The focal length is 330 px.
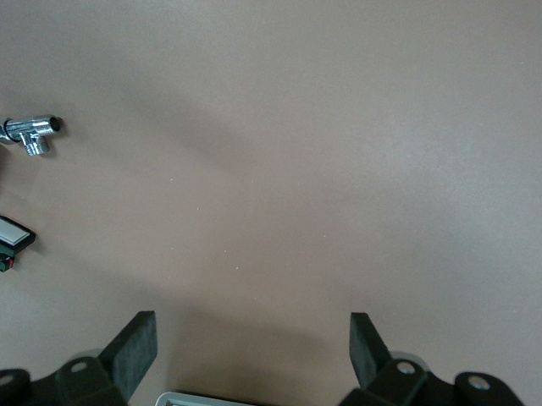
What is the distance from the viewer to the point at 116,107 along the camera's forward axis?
13.13 inches

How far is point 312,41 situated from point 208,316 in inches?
13.26

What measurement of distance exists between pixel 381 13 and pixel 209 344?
0.425 metres

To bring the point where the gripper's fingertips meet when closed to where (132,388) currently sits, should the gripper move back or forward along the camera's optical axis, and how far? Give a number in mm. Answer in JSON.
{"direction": "back", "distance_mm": 37}

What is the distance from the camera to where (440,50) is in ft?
1.005

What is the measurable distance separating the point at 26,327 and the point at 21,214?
16.6 centimetres

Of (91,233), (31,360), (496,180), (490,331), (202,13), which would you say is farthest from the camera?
(31,360)

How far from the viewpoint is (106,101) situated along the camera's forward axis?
0.332 m

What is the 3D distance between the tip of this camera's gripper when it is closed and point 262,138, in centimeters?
22.0

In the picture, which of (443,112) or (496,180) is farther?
(496,180)

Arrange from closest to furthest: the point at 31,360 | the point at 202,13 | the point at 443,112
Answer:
the point at 202,13 < the point at 443,112 < the point at 31,360

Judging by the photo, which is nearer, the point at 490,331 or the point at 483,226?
the point at 483,226

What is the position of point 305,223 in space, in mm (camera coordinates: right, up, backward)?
(35, -19, -369)

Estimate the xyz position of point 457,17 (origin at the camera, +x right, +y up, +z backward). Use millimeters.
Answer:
(168, 173, -297)

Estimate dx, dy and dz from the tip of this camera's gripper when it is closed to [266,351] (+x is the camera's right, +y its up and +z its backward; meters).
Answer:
(0.001, -0.129, -0.267)

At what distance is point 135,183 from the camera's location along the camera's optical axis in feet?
1.181

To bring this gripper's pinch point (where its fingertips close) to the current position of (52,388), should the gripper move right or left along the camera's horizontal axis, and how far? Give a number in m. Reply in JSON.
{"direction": "left", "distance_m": 0.058}

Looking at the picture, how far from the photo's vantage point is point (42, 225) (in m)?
0.381

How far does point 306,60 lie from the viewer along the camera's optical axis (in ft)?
1.027

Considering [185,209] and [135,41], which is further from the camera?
[185,209]

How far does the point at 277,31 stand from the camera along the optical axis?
0.306 meters

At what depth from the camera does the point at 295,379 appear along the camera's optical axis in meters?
0.447

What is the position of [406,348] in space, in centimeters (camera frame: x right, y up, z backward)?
(17.3, -18.5, -42.3)

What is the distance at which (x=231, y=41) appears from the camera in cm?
31.0

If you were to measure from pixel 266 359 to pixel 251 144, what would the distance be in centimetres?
28.5

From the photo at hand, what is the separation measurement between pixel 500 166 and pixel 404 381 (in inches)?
12.87

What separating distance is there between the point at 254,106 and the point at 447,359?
0.403 metres
